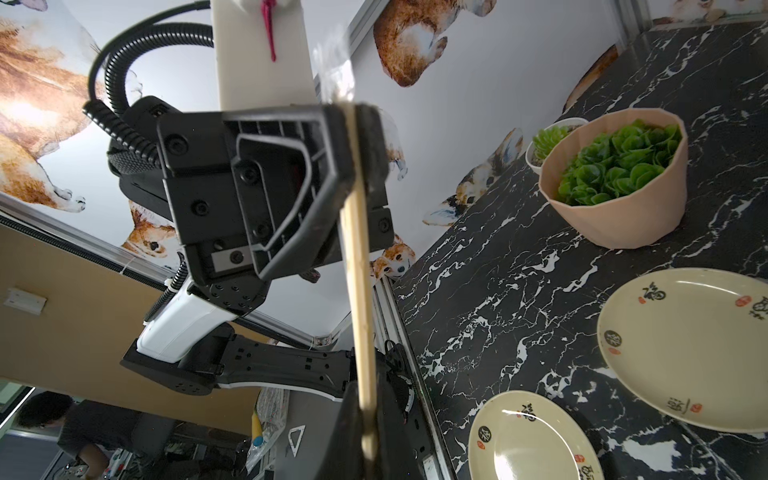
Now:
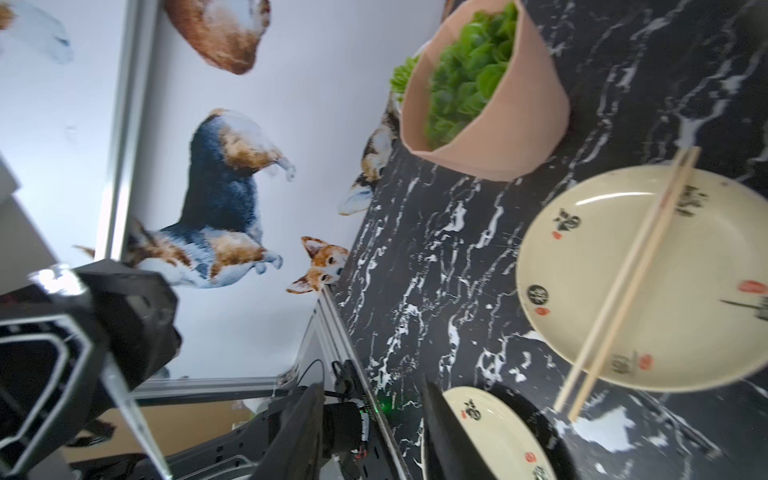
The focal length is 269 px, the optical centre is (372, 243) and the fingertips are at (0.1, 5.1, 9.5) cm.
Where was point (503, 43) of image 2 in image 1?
[660, 152]
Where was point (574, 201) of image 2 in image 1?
[667, 280]
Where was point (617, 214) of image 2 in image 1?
[699, 299]
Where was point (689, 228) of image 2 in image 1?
[755, 326]
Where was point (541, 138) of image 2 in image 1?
[657, 227]
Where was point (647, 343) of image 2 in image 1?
[699, 396]
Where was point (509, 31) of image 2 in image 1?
[669, 146]
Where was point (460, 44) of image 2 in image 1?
[619, 138]
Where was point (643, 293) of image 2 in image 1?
[707, 361]
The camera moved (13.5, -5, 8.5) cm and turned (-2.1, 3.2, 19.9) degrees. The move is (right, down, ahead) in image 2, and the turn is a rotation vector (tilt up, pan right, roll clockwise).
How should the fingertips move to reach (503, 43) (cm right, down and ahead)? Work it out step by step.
In image 1: (660, 152)
Lens distortion: small
Corrected for the turn = (660, 152) rotated by (2.1, -3.2, -19.9) degrees = (588, 58)
Disparity in x = 588 − 503 = 85 px
Pixels from centre = 588 − 372 = 216 px
Depth = (focal length × move right − pixels from centre × move ahead) / disparity = (269 × 13.5 − 216 × 8.5) / 85 = (3631.5 − 1836) / 85 = 1795.5 / 85 = 21.1 cm
Right of the camera ≈ 10.3 cm
Down from the camera ≈ -14.6 cm
Offset = (right, down, depth) − fingertips = (10.3, -14.6, 21.1) − (0.1, 5.1, 9.5) = (10.2, -19.7, 11.6) cm
Would the fingertips close on that exact spot? no
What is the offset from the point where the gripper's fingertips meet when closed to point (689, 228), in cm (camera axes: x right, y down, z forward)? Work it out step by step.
In image 1: (755, 326)
Lens distortion: small, but non-square pixels can throw off triangulation
Depth ≈ 18.1 cm
Right of the camera = (x − centre x) × depth / focal length = (689 − 372) × 18.1 / 269 = 21.3 cm
Down from the camera = (y − centre y) × depth / focal length = (228 − 243) × 18.1 / 269 = -1.0 cm
Offset = (right, down, depth) − fingertips = (21.3, -1.0, 18.1) − (0.1, 5.1, 9.5) = (21.2, -6.1, 8.6) cm
Would the fingertips close on that exact spot? no
